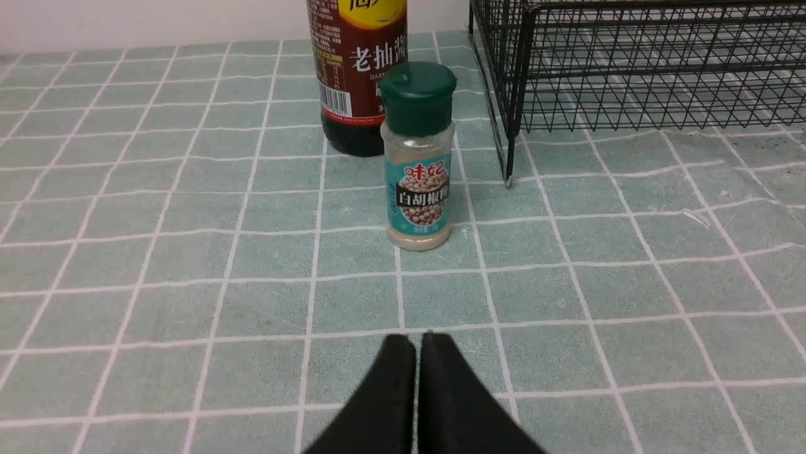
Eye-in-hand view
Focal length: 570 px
- estimated width of the shaker seen at (x=418, y=176): 1.3 in
- the shaker seen at (x=418, y=176) depth value: 11.5 in
- the shaker seen at (x=418, y=176) tip-to-tip length: 4.1 in
